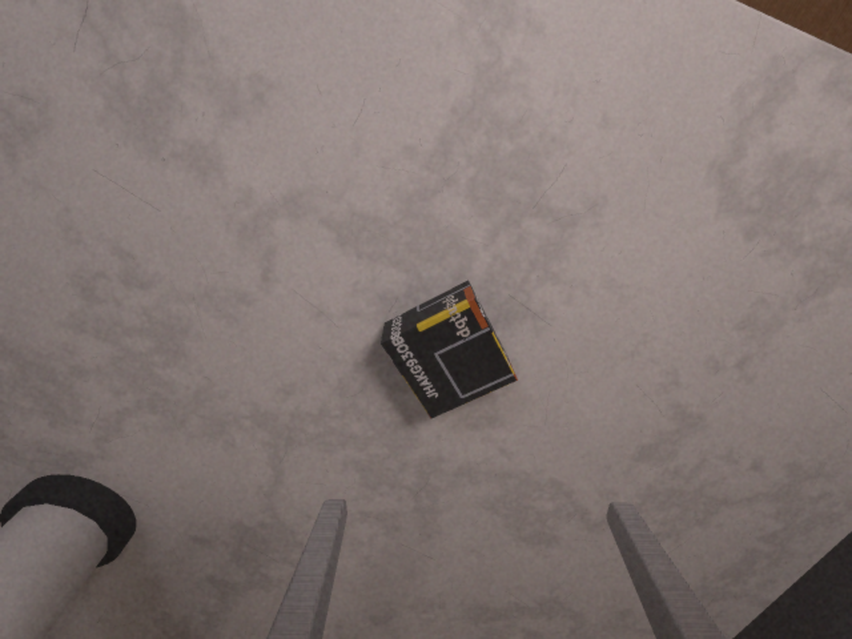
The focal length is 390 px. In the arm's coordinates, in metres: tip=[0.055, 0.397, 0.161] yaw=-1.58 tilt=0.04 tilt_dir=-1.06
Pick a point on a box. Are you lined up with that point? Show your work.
Box: at (447, 350)
Where the gripper would land: (450, 348)
Error right in the picture ~ -0.001 m
Error up in the picture ~ -0.002 m
Picture right, in the arm's axes = (cos(yaw), sin(yaw)) = (cos(-1.58), sin(-1.58)) = (-0.009, -1.000)
Picture up, in the arm's axes = (-sin(yaw), cos(yaw)) = (1.000, -0.009)
Move = error right * picture right + error up * picture up = -0.001 * (-0.009, -1.000) + (-0.002) * (1.000, -0.009) = (-0.002, 0.001) m
New position = tip + move = (0.055, 0.397) + (-0.002, 0.001) = (0.053, 0.398) m
Distance to move = sqrt((-0.002)**2 + 0.001**2) = 0.002 m
Lined up (within 0.02 m)? 0.002 < 0.02, so yes
